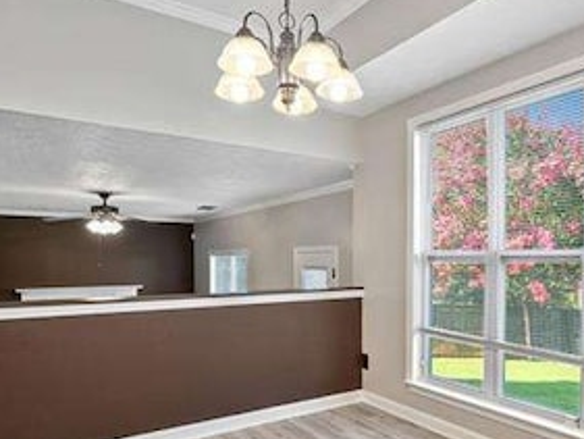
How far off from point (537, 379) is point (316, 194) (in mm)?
3346

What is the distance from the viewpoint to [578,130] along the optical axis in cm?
246

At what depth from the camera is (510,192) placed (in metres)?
2.93

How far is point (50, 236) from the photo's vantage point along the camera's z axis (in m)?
8.20

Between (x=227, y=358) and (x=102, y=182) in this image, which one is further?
(x=102, y=182)

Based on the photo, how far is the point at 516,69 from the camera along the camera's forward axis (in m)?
2.78

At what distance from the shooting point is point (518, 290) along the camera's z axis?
2793 millimetres

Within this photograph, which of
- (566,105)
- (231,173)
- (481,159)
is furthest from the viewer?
(231,173)

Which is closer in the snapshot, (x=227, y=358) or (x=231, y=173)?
(x=227, y=358)

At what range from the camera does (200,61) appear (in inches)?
136

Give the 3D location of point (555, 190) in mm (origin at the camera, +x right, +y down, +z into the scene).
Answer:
(1573, -168, 2582)

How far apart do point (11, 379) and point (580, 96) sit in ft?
11.9

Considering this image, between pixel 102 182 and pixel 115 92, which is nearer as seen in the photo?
pixel 115 92

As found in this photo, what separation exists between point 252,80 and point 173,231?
742cm

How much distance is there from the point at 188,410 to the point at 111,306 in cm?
90

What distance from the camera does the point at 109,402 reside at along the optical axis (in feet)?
10.5

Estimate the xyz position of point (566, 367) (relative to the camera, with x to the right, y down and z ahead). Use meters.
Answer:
(1.59, 0.85, 2.45)

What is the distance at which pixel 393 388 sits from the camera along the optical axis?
3657 millimetres

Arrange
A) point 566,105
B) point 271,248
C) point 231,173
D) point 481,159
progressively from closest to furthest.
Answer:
point 566,105 → point 481,159 → point 231,173 → point 271,248

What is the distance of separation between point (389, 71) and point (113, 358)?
264 centimetres

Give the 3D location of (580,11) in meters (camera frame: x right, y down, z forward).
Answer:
(1.49, -1.05, 2.26)

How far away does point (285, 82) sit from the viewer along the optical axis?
1.91 meters

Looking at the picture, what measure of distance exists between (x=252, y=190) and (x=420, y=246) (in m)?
2.66
